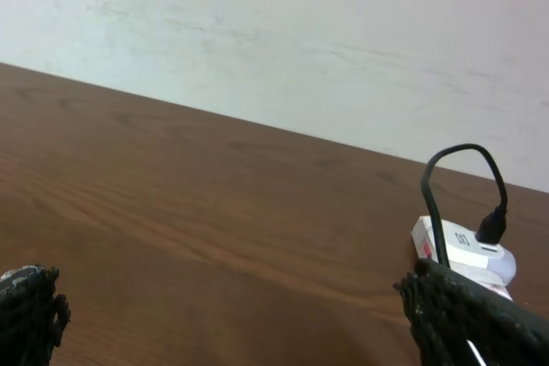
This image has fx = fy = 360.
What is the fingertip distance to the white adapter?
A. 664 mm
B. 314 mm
B
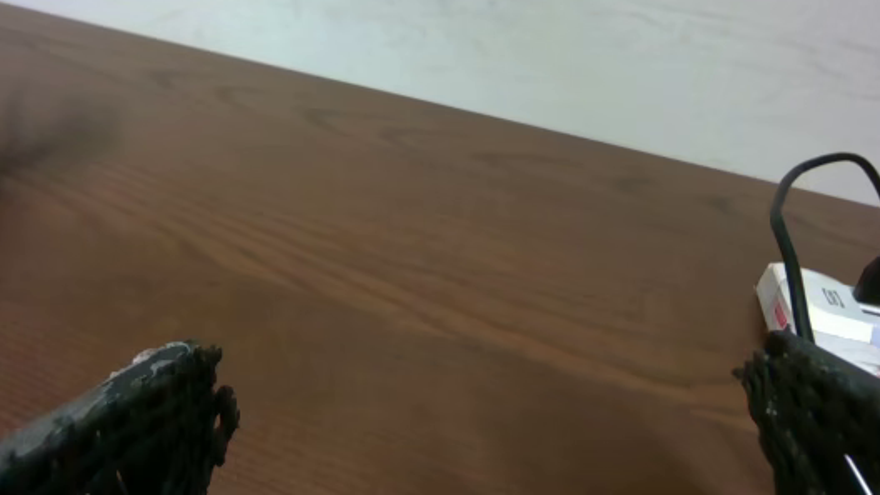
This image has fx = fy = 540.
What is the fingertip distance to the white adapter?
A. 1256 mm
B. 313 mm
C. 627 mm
B
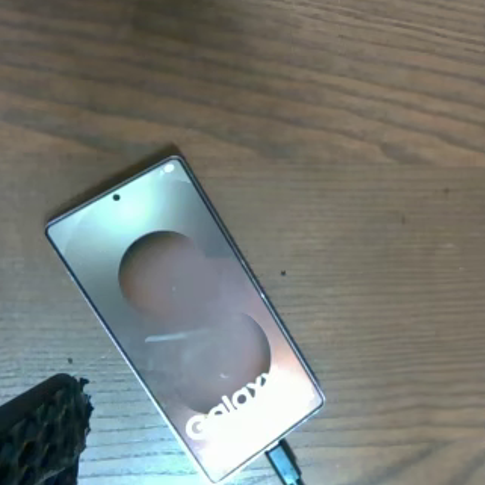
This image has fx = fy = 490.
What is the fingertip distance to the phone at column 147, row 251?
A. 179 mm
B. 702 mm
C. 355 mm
A
